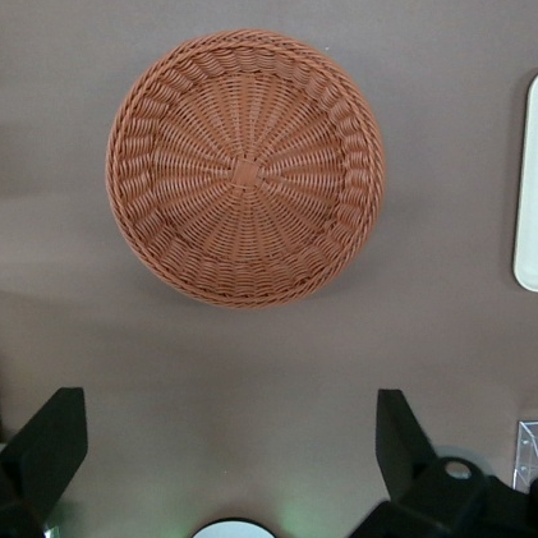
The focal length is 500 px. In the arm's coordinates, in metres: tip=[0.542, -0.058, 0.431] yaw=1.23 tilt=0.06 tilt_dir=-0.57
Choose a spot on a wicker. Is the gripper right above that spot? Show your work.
Wicker: at (247, 166)
Spot straight below the gripper: (264, 201)
Gap right in the image ≈ -0.018 m
Gap up in the image ≈ 0.040 m
Image right, in the arm's axes = (cos(yaw), sin(yaw)) = (cos(1.23), sin(1.23)) = (0.334, 0.942)
Image up, in the arm's axes = (-sin(yaw), cos(yaw)) = (-0.942, 0.334)
Move = gap right * image right + gap up * image up = -0.018 * (0.334, 0.942) + 0.040 * (-0.942, 0.334) = (-0.044, -0.004) m
New position = tip + move = (0.542, -0.058) + (-0.044, -0.004) = (0.498, -0.062) m
Length of the move = sqrt((-0.044)^2 + (-0.004)^2) = 0.044 m
Lined up (within 0.02 m)? 0.044 >= 0.02, so no
